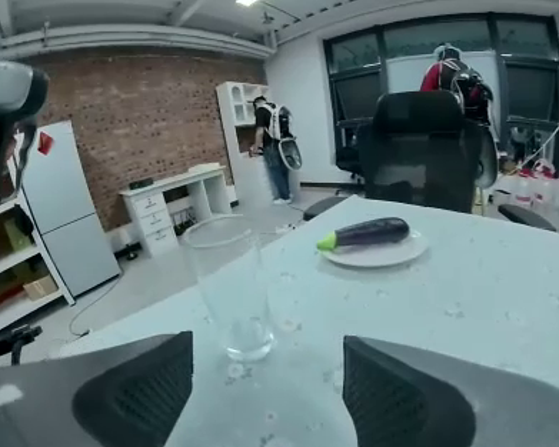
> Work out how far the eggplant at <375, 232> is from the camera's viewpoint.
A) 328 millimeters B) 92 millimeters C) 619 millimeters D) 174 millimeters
A)
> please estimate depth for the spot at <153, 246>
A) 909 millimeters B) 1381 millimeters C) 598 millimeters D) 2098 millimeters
D)
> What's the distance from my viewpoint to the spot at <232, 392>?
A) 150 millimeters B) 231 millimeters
A)
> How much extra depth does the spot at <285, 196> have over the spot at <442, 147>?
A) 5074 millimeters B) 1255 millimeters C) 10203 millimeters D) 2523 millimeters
D)
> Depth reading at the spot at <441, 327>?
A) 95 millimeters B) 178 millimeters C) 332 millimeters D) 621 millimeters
B)
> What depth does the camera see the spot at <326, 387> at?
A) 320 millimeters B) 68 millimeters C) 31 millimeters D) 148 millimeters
D)
